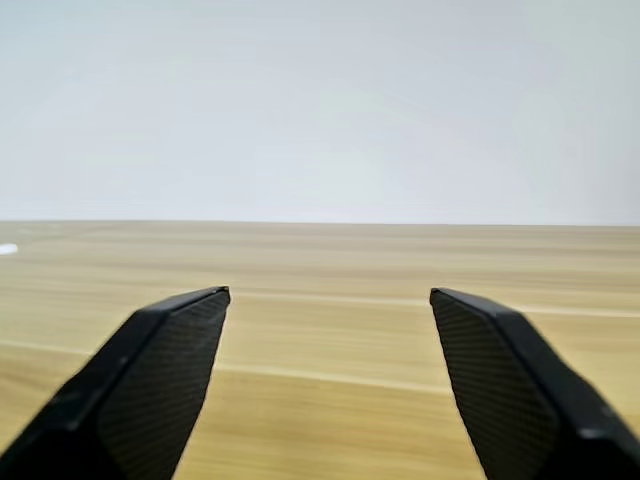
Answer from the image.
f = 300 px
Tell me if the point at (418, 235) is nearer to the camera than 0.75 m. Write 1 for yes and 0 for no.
1
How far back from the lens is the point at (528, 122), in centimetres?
I'd estimate 52 cm.
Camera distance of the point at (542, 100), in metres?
Roughly 0.50 m from the viewpoint.
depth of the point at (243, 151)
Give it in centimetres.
Close to 59 cm.
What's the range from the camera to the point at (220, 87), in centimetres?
56 cm.
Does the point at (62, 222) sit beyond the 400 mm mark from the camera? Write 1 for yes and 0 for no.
1
